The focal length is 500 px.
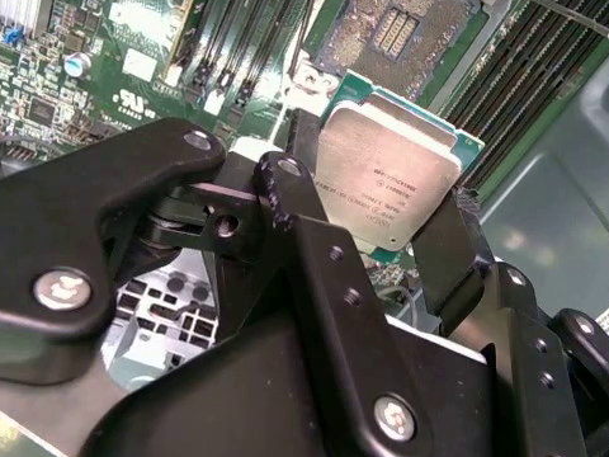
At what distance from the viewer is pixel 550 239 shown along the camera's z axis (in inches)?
8.24

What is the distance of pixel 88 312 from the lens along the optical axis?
0.207 feet

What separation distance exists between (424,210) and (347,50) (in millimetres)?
101

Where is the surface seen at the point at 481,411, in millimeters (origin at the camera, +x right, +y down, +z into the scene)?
(29, 30, 82)

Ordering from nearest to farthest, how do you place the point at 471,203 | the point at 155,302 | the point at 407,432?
the point at 407,432 → the point at 471,203 → the point at 155,302

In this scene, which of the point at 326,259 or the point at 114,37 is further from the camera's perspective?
the point at 114,37

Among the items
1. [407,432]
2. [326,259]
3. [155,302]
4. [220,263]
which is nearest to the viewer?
[407,432]

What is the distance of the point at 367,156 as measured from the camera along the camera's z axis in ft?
0.461

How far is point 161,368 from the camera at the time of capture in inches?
9.11

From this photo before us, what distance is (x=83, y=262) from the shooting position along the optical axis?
0.068 m

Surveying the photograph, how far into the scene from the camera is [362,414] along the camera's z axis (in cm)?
6.1

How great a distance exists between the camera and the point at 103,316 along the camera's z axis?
65 mm

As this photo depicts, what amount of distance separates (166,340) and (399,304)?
0.142 m

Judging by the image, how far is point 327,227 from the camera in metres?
0.094

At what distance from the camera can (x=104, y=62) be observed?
232 mm

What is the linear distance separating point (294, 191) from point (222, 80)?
5.66 inches

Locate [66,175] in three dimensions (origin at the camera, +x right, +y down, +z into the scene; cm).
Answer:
(-3.7, -0.8, 8.1)

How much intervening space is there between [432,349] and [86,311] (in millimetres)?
57

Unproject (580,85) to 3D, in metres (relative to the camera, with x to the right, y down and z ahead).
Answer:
(0.129, -0.067, 0.222)

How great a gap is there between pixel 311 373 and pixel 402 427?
15mm

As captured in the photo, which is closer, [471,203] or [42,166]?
[42,166]
